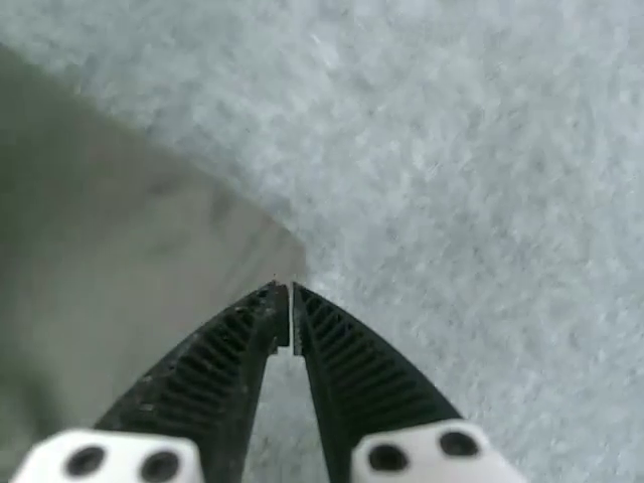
<question>Which has more distance from the camera: the point at (528, 437) or the point at (45, 144)?</question>
<answer>point at (528, 437)</answer>
<question>How far is the point at (619, 149) from me, looking through this camera (mm)? Leave out the unit.</question>
<answer>249</answer>
<question>Who's farther from the camera here, the point at (387, 385) or the point at (530, 105)?</question>
<answer>point at (530, 105)</answer>
